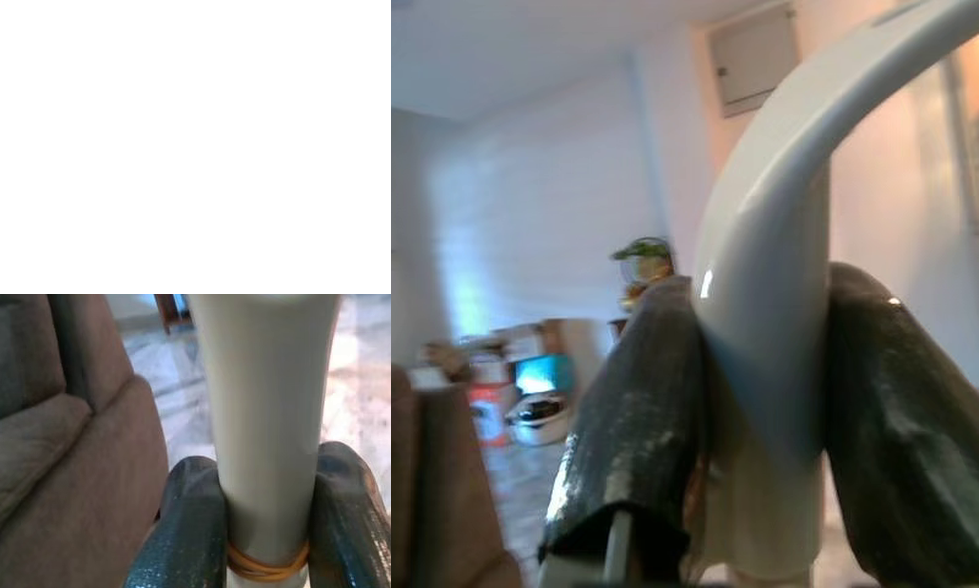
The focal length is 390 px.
| the cream broom handle at column 265, row 416 distance to camera | 6.7 centimeters |
| extra camera distance point column 114, row 543 compared to point column 300, row 566 | 81.6 centimeters |
| camera-to-point column 269, row 523 distance | 8.1 centimeters |
| viewer distance to point column 88, row 329 | 88.3 centimeters |
